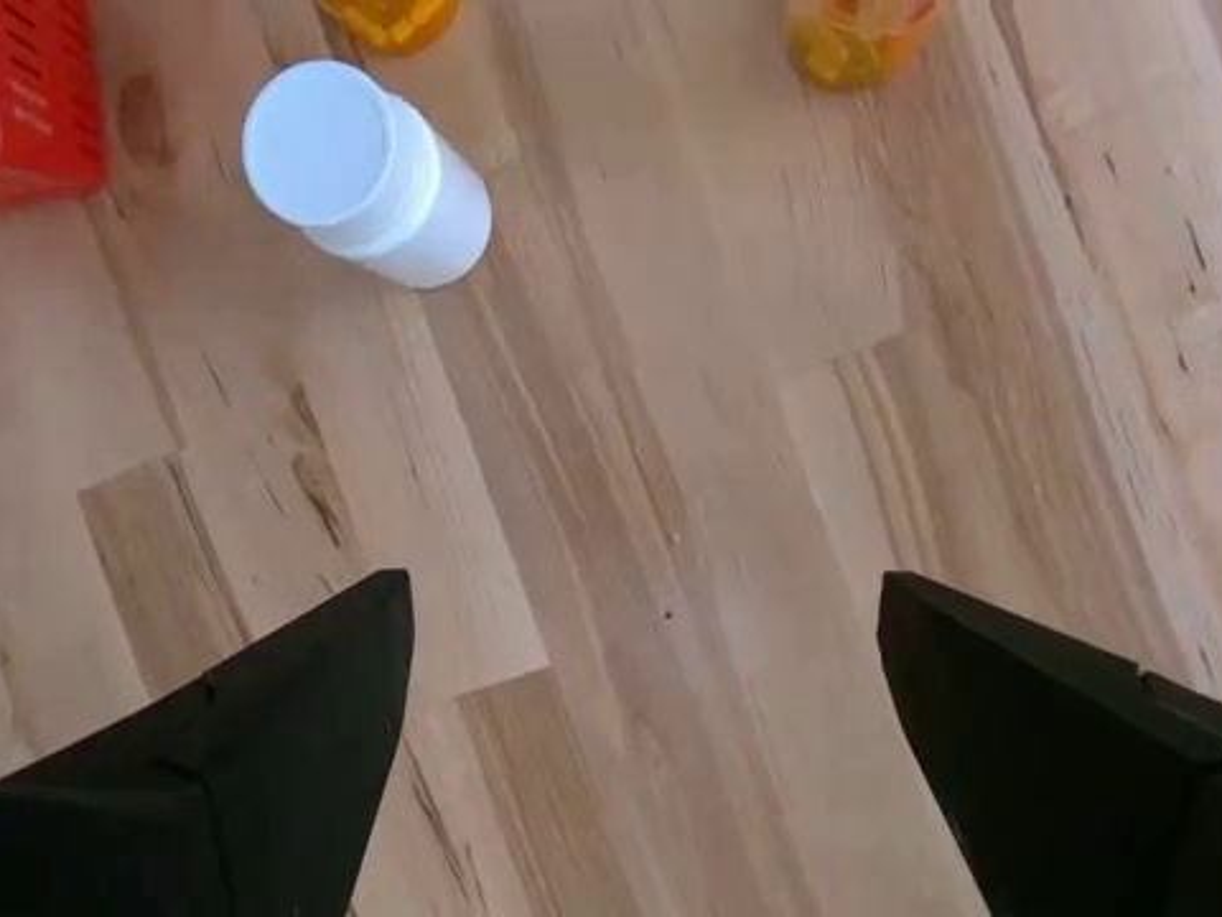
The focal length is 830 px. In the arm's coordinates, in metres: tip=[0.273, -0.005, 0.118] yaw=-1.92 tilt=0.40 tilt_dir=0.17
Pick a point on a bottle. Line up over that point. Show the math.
Bottle: at (352, 166)
Going straight down, the gripper lands at: (709, 523)
Error right in the picture ≈ -0.072 m
Error up in the picture ≈ 0.080 m
Picture right, in the arm's axes = (cos(yaw), sin(yaw)) = (cos(-1.92), sin(-1.92)) = (-0.342, -0.940)
Picture up, in the arm's axes = (-sin(yaw), cos(yaw)) = (0.940, -0.342)
Move = error right × picture right + error up × picture up = -0.072 × (-0.342, -0.940) + 0.080 × (0.940, -0.342) = (0.100, 0.040) m
Goal = tip + move = (0.273, -0.005) + (0.100, 0.040) = (0.373, 0.035) m
Length of the move = √(0.100² + 0.040²) = 0.108 m
Lined up before the move (within 0.02 m)? 0.108 ≥ 0.02, so no
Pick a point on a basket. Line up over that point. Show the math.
Basket: at (36, 156)
Going straight down, the gripper lands at: (709, 523)
Error right in the picture ≈ -0.183 m
Error up in the picture ≈ 0.100 m
Picture right, in the arm's axes = (cos(yaw), sin(yaw)) = (cos(-1.92), sin(-1.92)) = (-0.342, -0.940)
Picture up, in the arm's axes = (-sin(yaw), cos(yaw)) = (0.940, -0.342)
Move = error right × picture right + error up × picture up = -0.183 × (-0.342, -0.940) + 0.100 × (0.940, -0.342) = (0.157, 0.138) m
Goal = tip + move = (0.273, -0.005) + (0.157, 0.138) = (0.430, 0.133) m
Length of the move = √(0.157² + 0.138²) = 0.209 m
Lined up before the move (within 0.02 m)? 0.209 ≥ 0.02, so no
